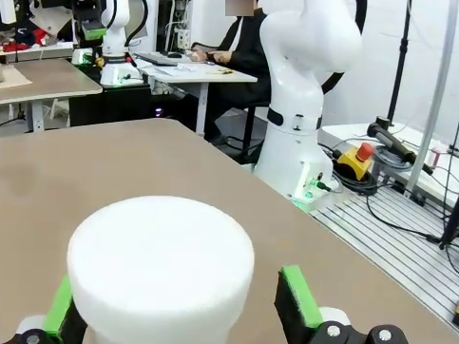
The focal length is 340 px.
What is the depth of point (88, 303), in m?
0.075
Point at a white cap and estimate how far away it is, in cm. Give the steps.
Position in the image: (161, 265)
Edge pixels: (68, 274), (252, 274)
Size in the image = 252 - 68 = 184 px
True size ≈ 4.6 cm
Distance = focal length · true size / size in the image = 340 · 4.6 / 184 = 8.5 cm
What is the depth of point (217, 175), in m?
0.519
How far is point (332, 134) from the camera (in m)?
1.027
